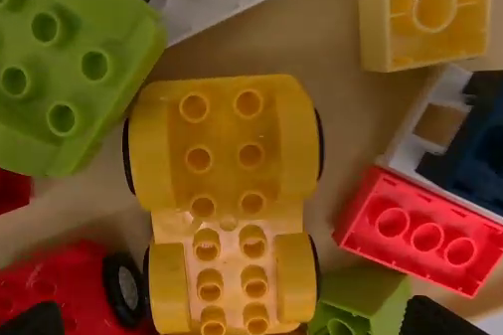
The width across the red block at (424, 230) works out to 3.2 centimeters.
The depth of the red block at (424, 230) is 15.1 centimeters.
Physically, the red block at (424, 230) is about 6.2 centimeters in length.
Comparing the green block at (358, 319) with the pale yellow block at (427, 2), the nearer to the camera is the pale yellow block.
